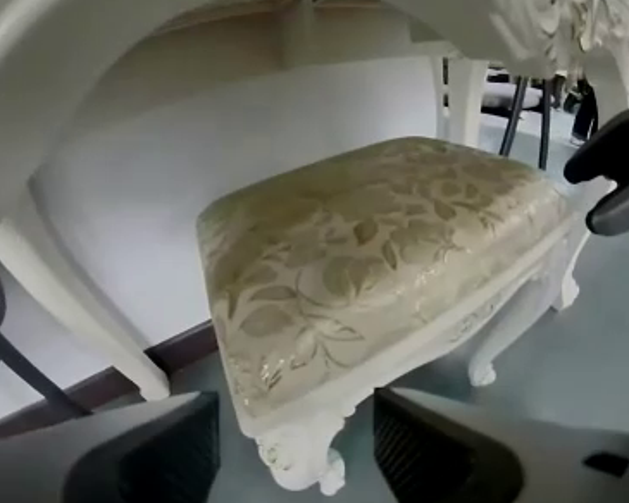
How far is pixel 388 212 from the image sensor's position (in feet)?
0.611

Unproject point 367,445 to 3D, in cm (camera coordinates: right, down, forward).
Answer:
(8.4, 28.8, 32.6)

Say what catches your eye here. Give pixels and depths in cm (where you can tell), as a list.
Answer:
- stool (376,245): 16.0 cm
- carved white table (93,38)

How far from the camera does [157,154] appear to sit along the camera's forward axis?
350 millimetres

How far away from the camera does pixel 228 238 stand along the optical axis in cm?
20.5

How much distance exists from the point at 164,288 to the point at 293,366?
0.421 m

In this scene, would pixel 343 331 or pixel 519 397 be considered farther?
pixel 519 397

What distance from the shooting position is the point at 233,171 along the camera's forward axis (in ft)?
1.382

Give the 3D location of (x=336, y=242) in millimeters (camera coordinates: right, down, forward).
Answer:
(15, -6, 170)

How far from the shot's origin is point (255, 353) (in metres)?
0.120

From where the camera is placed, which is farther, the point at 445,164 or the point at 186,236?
the point at 186,236

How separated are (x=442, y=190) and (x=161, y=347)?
0.588m

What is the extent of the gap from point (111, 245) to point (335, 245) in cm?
39.7

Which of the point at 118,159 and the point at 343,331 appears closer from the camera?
the point at 343,331

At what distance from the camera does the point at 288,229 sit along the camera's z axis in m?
0.195

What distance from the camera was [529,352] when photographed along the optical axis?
38.5cm

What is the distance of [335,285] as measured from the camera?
0.140 meters

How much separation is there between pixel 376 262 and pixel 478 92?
602 mm
